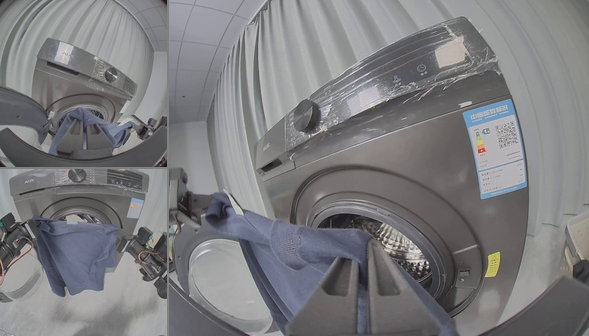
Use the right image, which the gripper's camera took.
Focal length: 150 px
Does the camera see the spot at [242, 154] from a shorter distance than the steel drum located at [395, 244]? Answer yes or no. no
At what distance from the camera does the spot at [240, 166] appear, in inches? 43.6 in
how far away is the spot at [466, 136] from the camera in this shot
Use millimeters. 159 mm
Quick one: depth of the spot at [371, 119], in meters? 0.193 m
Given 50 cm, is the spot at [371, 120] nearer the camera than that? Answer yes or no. yes
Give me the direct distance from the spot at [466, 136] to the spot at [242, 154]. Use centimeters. 169.2 cm
